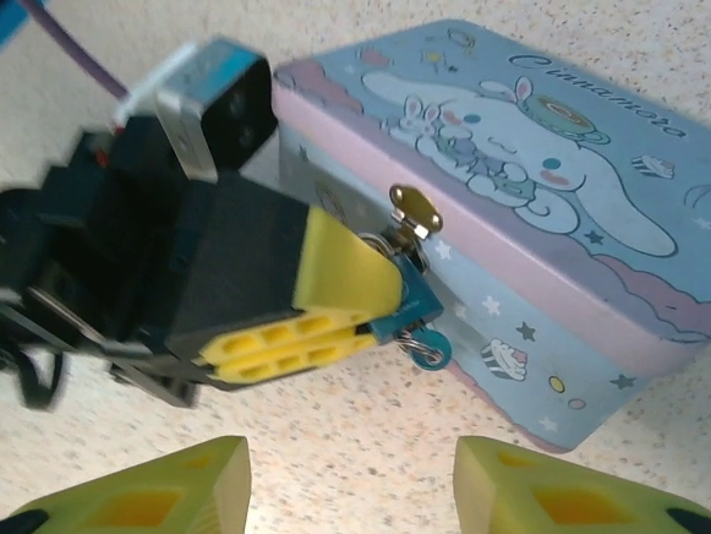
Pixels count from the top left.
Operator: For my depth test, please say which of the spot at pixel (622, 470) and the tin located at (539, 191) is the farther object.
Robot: spot at pixel (622, 470)
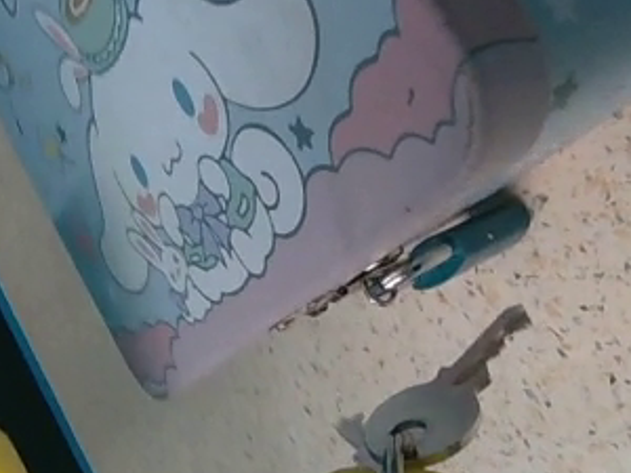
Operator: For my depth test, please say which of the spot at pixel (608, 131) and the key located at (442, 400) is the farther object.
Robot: spot at pixel (608, 131)
